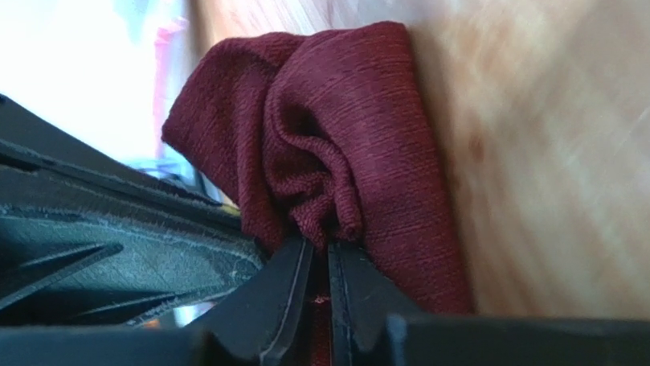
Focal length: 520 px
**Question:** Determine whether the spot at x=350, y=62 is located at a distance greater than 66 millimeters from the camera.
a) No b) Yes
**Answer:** b

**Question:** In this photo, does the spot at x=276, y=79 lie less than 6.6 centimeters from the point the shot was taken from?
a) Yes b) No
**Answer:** b

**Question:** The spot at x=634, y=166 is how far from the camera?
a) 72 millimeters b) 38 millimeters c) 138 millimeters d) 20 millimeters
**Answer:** a

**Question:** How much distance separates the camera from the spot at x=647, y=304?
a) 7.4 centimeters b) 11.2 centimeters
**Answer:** a

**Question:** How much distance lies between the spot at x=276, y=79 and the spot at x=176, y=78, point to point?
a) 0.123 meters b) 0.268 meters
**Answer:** b

